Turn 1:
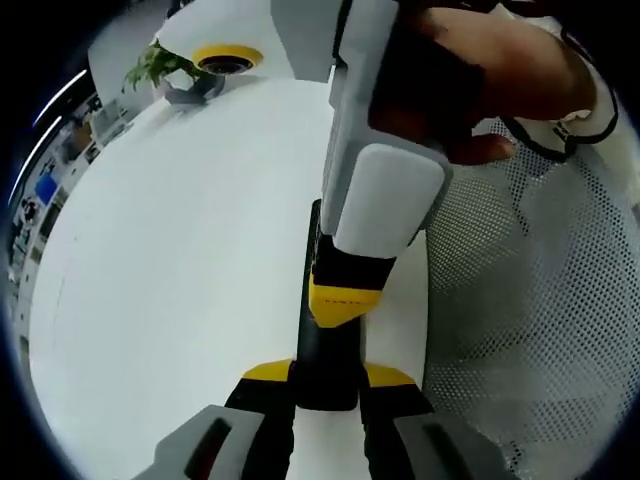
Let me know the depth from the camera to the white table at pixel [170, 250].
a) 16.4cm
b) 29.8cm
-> a
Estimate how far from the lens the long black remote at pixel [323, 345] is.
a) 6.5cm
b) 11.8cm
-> b
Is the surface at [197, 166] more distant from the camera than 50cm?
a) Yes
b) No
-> b
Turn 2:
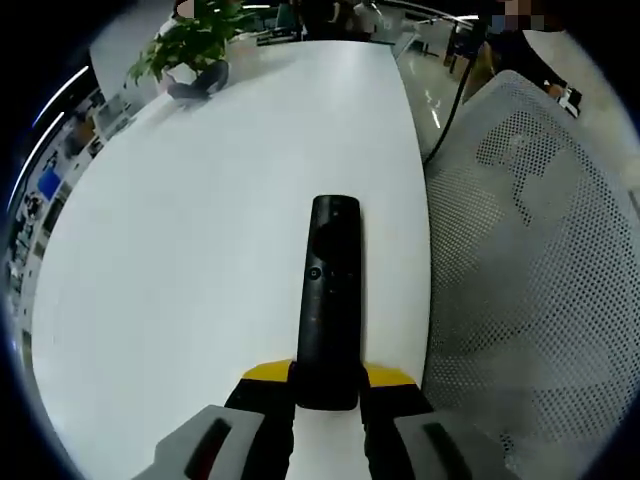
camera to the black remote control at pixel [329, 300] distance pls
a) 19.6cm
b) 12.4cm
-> b
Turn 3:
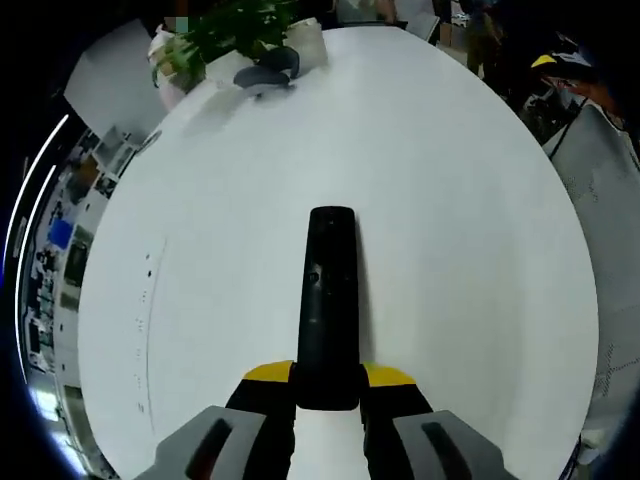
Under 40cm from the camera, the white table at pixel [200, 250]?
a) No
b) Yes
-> b
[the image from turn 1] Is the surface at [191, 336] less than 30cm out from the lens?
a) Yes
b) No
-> a
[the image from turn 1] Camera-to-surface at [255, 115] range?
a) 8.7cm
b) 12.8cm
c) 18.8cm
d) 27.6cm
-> d
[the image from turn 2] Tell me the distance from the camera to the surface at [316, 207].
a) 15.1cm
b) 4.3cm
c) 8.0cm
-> a
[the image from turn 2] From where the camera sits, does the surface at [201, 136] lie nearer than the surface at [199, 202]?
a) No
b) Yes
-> a
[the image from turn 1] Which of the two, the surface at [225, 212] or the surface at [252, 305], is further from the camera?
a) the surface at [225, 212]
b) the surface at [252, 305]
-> a
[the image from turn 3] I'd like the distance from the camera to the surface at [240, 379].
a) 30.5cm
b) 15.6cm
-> b
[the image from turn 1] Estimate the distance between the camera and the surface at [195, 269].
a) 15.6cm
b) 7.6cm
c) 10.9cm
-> a
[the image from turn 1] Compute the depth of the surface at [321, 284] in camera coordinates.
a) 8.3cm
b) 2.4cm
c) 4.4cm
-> a
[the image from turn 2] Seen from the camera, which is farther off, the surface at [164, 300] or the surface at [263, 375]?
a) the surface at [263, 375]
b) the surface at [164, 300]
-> b
